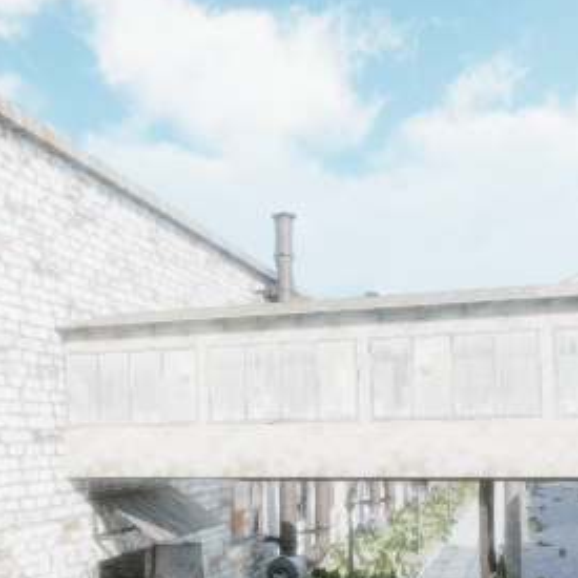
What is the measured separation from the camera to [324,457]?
1196 cm

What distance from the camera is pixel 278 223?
24421mm

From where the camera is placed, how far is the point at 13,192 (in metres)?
13.7

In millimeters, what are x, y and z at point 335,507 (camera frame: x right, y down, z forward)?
(2250, 10660, 31160)

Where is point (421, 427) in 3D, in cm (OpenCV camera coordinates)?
(235, 248, 1146)

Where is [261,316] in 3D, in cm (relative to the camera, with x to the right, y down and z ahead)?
(-47, 61, 1296)

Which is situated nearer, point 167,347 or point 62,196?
point 167,347

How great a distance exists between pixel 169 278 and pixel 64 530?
7394 mm

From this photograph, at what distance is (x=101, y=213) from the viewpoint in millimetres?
16223

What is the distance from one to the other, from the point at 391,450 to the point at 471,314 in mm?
2780

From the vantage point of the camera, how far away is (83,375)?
48.4 ft

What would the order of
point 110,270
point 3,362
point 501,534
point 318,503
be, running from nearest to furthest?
point 3,362
point 110,270
point 318,503
point 501,534

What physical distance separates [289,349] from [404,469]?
18.4 feet

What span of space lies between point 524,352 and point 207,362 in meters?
6.89

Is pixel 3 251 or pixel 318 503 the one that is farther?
pixel 318 503

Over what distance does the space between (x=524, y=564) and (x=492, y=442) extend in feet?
55.8

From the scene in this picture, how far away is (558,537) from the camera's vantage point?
31.1 metres

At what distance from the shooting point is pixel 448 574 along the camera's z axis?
75.9ft

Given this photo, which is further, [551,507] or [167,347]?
[551,507]

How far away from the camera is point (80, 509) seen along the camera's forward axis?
14046 millimetres

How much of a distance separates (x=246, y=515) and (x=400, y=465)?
1399cm

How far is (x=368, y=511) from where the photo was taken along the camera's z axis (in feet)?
121

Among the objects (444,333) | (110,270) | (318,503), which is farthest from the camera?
(318,503)
